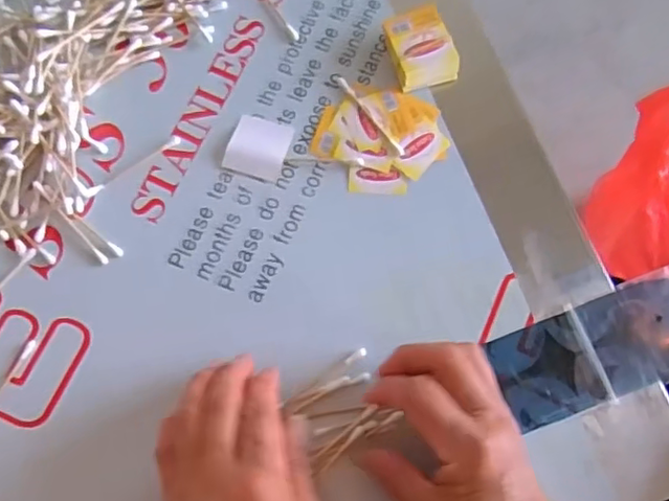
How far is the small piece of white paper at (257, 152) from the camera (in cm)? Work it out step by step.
Endpoints: (229, 139), (286, 157)
Real size ≈ 4.1 cm
Size in pixels = √((286 - 229)² + (157 - 139)²) = 60 px
Focal length ≈ 630 px
Distance from the camera = focal length × real size / size in pixels = 630 × 4.1 / 60 = 43.0 cm
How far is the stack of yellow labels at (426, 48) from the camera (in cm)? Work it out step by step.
Endpoints: (410, 10), (436, 86)
Real size ≈ 5.7 cm
Size in pixels = √((436 - 410)² + (86 - 10)²) = 80 px
Distance from the camera = focal length × real size / size in pixels = 630 × 5.7 / 80 = 44.9 cm
